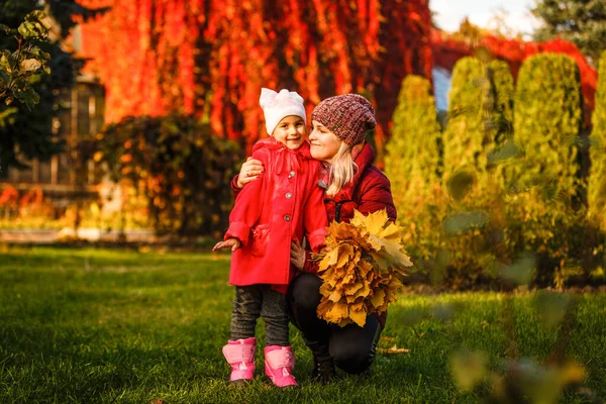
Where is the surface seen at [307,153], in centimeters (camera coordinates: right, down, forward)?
(2, -21, 321)

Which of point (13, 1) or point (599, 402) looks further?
point (13, 1)

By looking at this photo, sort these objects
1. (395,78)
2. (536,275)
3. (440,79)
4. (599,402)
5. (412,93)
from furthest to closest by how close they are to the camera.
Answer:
1. (440,79)
2. (395,78)
3. (412,93)
4. (536,275)
5. (599,402)

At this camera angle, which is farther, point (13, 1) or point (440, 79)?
point (440, 79)

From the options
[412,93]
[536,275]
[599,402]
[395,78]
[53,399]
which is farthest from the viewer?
[395,78]

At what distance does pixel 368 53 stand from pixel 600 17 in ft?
31.9

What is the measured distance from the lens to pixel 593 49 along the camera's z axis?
19.2 metres

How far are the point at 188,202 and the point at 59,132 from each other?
2.09 metres

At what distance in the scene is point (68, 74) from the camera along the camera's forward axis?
891 centimetres

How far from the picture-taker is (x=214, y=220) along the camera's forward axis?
36.9ft

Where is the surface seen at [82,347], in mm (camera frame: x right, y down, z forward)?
(-1214, 803, 4141)

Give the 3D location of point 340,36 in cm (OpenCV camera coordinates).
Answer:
(59, -257, 1169)

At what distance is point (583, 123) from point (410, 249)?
8.47 ft

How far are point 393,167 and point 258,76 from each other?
2749 millimetres

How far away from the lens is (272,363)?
309 centimetres

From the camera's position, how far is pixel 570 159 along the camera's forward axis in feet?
23.9

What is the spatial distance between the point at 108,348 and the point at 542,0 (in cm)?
1831

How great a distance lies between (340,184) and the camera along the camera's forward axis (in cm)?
314

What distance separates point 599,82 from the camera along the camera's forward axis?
7617mm

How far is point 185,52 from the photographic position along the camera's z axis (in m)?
11.9

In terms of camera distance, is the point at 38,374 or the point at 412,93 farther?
the point at 412,93

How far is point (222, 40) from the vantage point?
11.8 meters

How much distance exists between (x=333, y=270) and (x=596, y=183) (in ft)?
16.4
